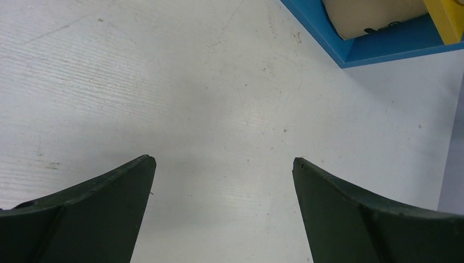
- Sideways move to line up with the yellow board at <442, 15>, please.
- 0.21 meters to the right
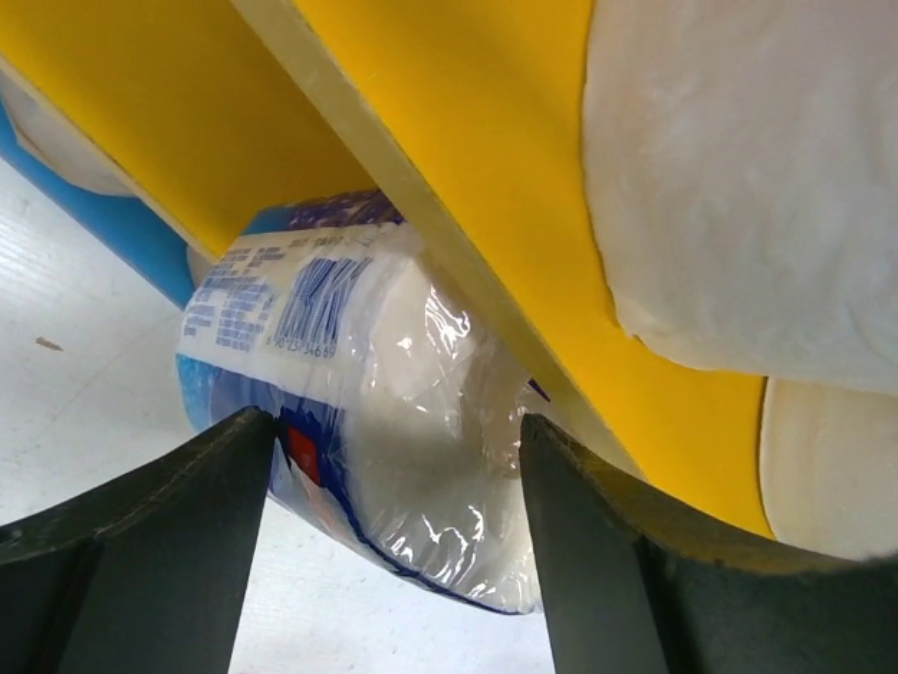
- Sideways move to line up with the yellow board at <441, 79>, please.
- 0.01 meters to the right
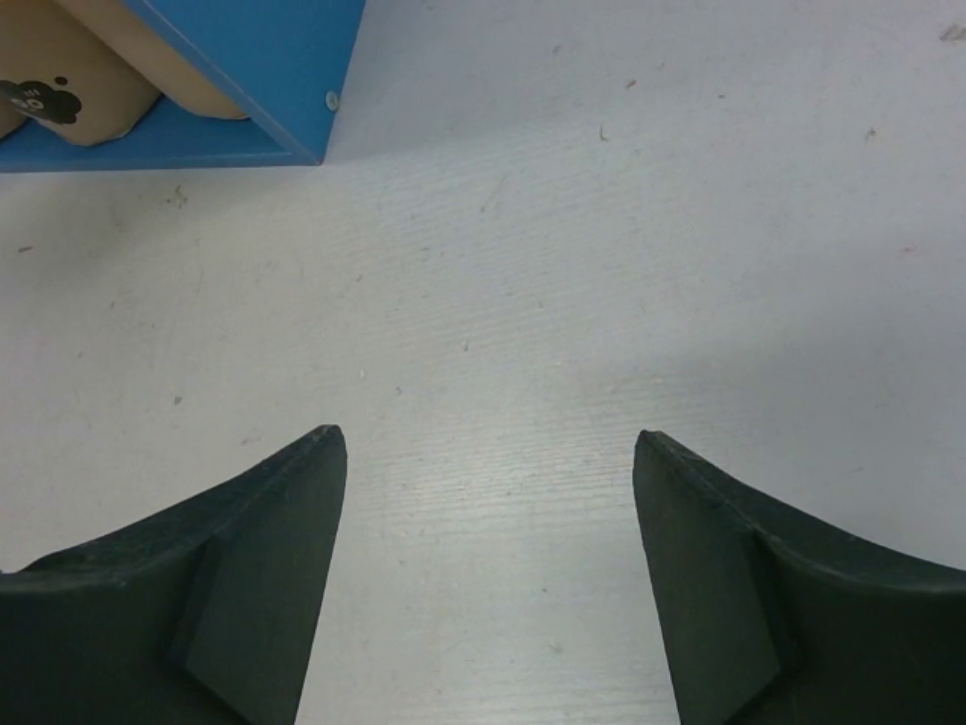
- Sideways move to line up with the tan roll at <9, 44>, please.
- 0.25 meters to the left
